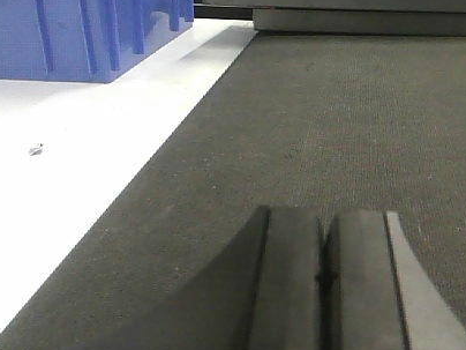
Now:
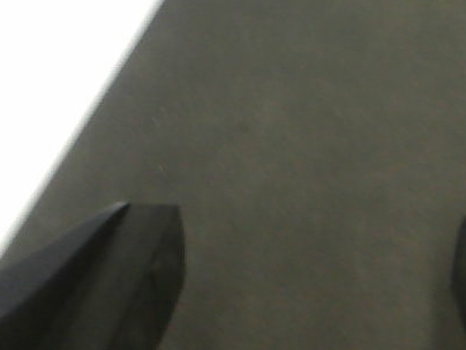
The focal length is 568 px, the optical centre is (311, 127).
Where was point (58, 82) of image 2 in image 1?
[113, 146]
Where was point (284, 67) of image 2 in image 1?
[319, 120]
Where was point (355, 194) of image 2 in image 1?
[404, 188]
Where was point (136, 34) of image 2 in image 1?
[182, 114]
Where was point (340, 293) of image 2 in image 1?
hidden
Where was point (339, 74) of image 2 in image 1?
[372, 120]
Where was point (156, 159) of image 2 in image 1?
[207, 181]
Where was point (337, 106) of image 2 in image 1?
[374, 138]
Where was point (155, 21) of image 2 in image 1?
[198, 106]
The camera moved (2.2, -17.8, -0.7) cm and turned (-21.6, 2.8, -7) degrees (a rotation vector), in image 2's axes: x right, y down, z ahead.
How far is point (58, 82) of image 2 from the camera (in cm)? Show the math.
Same point in image 1: (113, 146)
Lens distortion: small
With the camera's turn undone = (113, 146) rotated by (21.6, -2.8, 7) degrees = (79, -107)
Shift in y = -107 - 82 = -189 px
Pixels from centre = -107 - 127 = -234 px
Depth = (focal length * move down - pixels from centre * move ahead) / shift = (568 * (-17.8) - (-234) * (-0.7)) / (-189) = (-10110.4 - 163.8) / (-189) = -10274.2 / (-189) = 54.4 cm
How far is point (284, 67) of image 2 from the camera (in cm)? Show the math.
Same point in image 1: (319, 120)
Lens distortion: small
With the camera's turn undone = (319, 120) rotated by (21.6, -2.8, 7) degrees = (305, -106)
Shift in y = -106 - 67 = -173 px
Pixels from centre = -106 - 127 = -233 px
Depth = (focal length * move down - pixels from centre * move ahead) / shift = (568 * (-17.8) - (-233) * (-0.7)) / (-173) = (-10110.4 - 163.1) / (-173) = -10273.5 / (-173) = 59.4 cm
